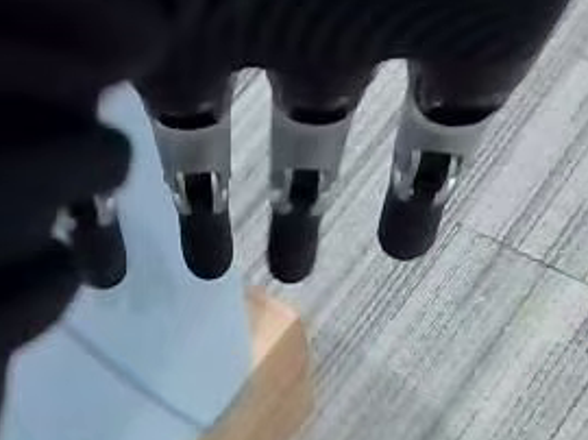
How far is the surface at (447,101) from where the picture was taken?

about 11.7 cm

Of the surface at (103,234) and the surface at (92,325), which sits deeper in the scene?

the surface at (92,325)

What's the z-distance of the surface at (201,110) from the camera?

about 15.7 cm

Which is the closer of the two, the surface at (445,125) or the surface at (451,282)?

the surface at (445,125)

Distance of the surface at (284,201) from the lens?

about 19.9 cm

